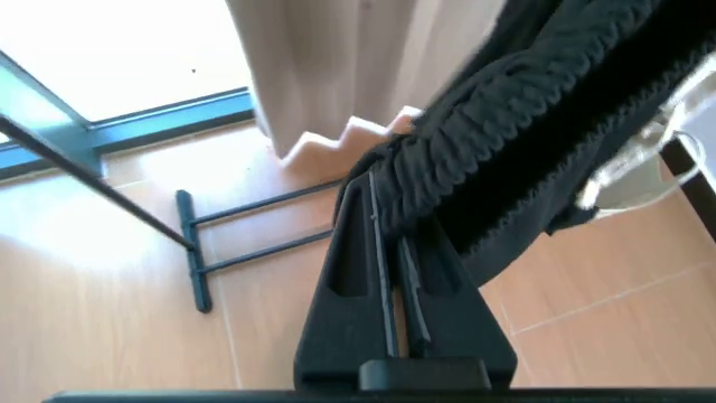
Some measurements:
proximity winner the spot at [21, 96] vs the spot at [672, 377] ... spot at [21, 96]
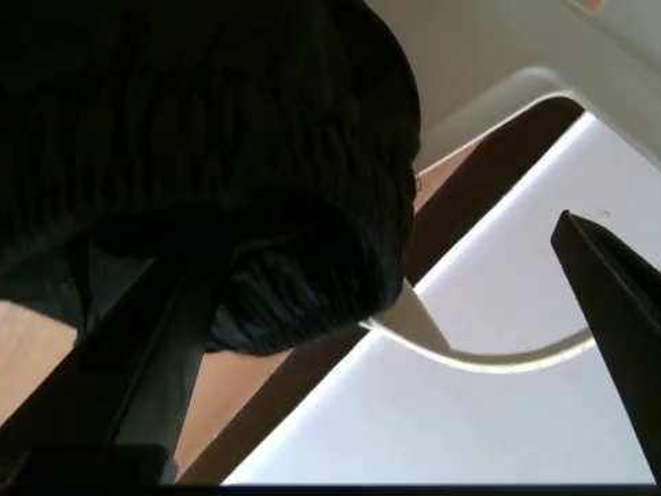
proximity winner the spot at [441, 306] vs the spot at [602, 106] ... spot at [602, 106]
